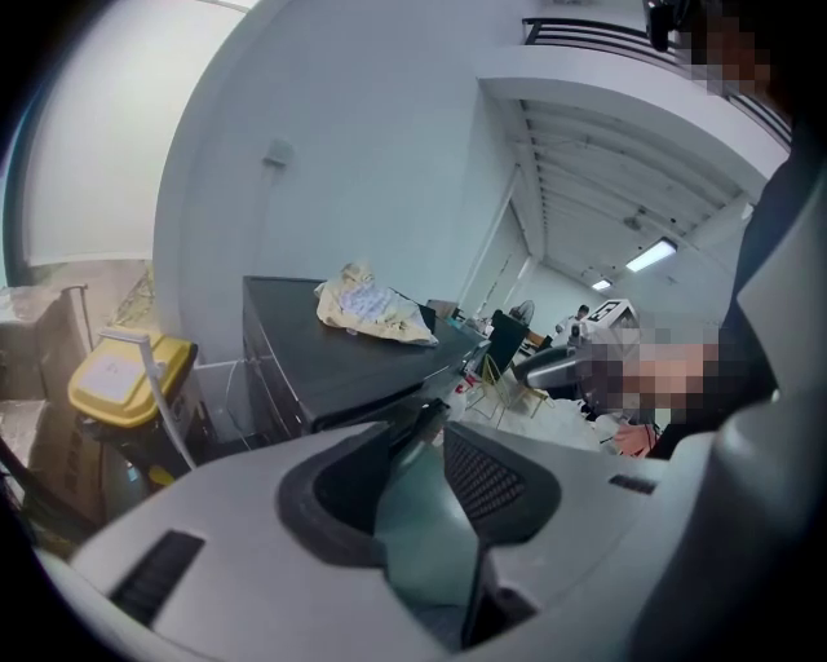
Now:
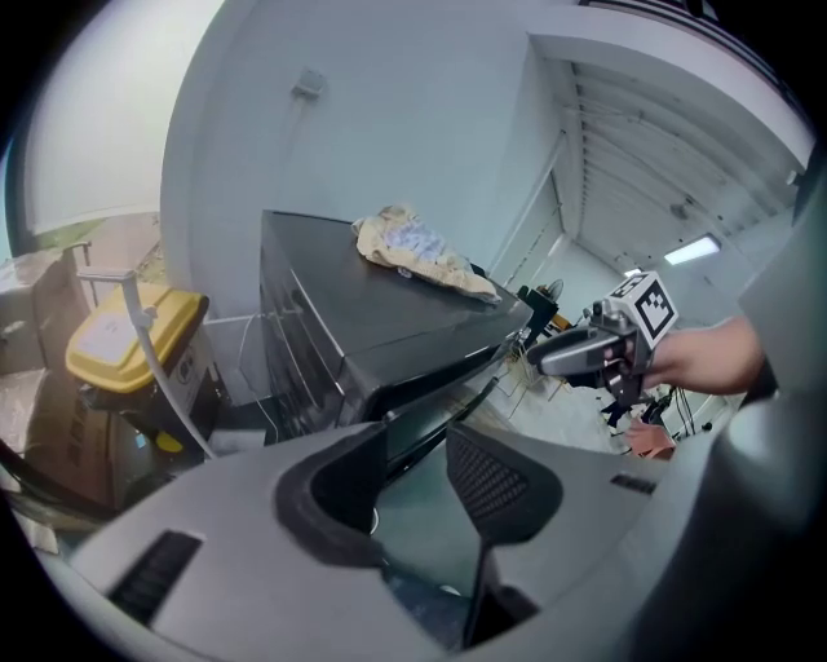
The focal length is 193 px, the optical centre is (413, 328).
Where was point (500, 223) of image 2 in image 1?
[463, 257]
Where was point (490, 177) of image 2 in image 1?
[448, 219]
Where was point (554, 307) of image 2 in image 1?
[526, 328]
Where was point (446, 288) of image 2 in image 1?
[386, 340]
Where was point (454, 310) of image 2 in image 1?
[392, 356]
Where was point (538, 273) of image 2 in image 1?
[510, 296]
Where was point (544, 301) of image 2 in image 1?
[516, 324]
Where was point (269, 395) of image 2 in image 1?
[253, 432]
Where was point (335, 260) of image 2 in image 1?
[299, 327]
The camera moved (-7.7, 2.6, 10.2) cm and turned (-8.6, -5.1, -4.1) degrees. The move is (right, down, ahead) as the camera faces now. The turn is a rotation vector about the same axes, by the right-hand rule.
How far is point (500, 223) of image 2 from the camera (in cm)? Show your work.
In image 1: (463, 257)
Lens distortion: too large to triangulate
Estimated depth: about 150.9 cm
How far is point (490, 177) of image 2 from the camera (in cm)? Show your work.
In image 1: (448, 219)
Lens distortion: too large to triangulate
Estimated depth: about 104.4 cm
